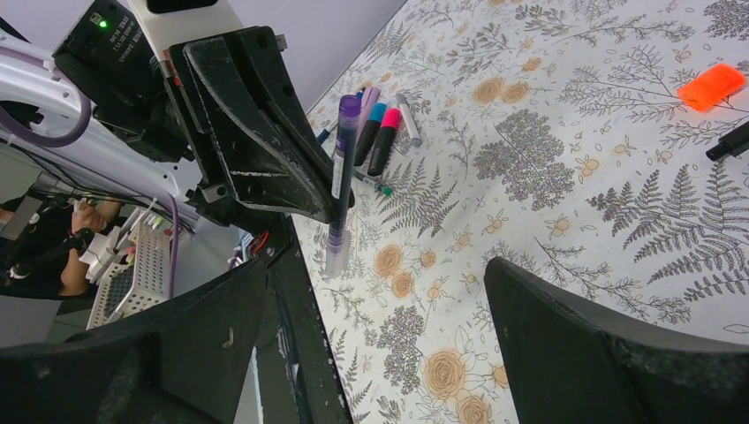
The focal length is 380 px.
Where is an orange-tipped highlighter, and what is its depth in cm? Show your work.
Location: (719, 83)
Edges: (703, 74), (721, 101)
Apparent size = √((721 − 703)² + (101 − 74)²) = 32 px
Real size ≈ 2.5 cm
Distance = focal length × real size / apparent size = 380 × 2.5 / 32 = 29.7 cm
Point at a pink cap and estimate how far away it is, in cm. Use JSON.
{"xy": [391, 121], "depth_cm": 54.7}
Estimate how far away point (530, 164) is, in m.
0.374
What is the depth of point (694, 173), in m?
0.275
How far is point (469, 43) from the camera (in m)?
0.532
